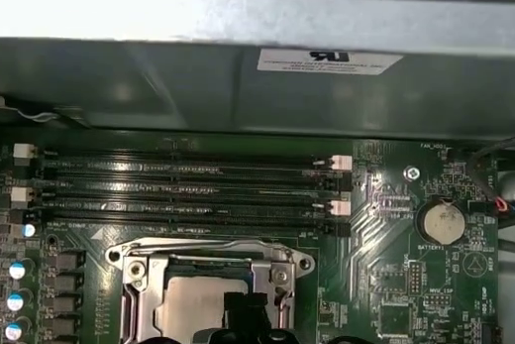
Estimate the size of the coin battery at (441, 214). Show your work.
True size ~ 2.2 cm
Opposite edges: (435, 242), (446, 198)
Size in the image = sqrt((446 - 435)**2 + (242 - 198)**2) = 45 px
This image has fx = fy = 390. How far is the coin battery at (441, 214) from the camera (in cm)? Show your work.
Distance = focal length * true size / size in the image = 390 * 2.2 / 45 = 19.1 cm
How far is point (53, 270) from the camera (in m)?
0.192
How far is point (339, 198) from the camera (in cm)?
17.9
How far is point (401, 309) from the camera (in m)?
0.191
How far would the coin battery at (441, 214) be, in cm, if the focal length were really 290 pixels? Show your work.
Distance = focal length * true size / size in the image = 290 * 2.2 / 45 = 14.2 cm
